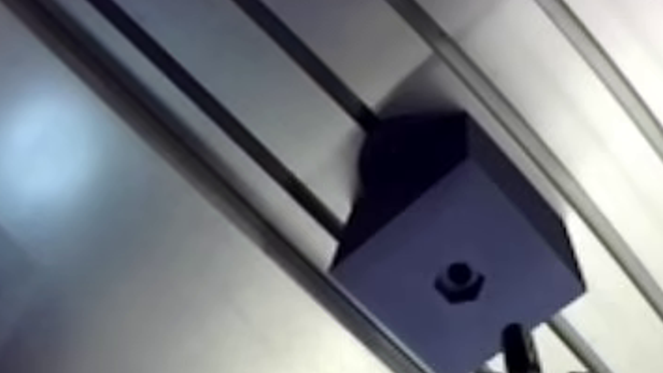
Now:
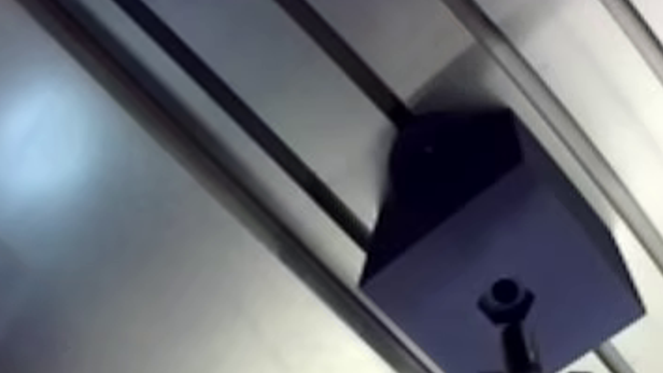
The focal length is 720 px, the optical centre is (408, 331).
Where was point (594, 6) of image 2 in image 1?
[539, 17]
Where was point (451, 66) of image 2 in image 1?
[412, 75]
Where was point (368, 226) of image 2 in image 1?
[342, 220]
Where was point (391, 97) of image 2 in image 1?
[359, 105]
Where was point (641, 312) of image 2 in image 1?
[584, 288]
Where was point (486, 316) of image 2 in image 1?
[443, 296]
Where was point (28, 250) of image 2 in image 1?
[38, 248]
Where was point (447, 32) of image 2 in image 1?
[407, 44]
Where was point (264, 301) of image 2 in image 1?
[250, 289]
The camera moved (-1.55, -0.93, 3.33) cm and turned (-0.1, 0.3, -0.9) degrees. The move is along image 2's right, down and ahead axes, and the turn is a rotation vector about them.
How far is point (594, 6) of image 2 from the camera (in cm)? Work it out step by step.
In image 1: (539, 17)
Lens distortion: too large to triangulate
Depth ≈ 25.7 cm
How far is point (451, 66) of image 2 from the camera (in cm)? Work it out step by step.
In image 1: (412, 75)
Lens distortion: too large to triangulate
Depth ≈ 27.5 cm
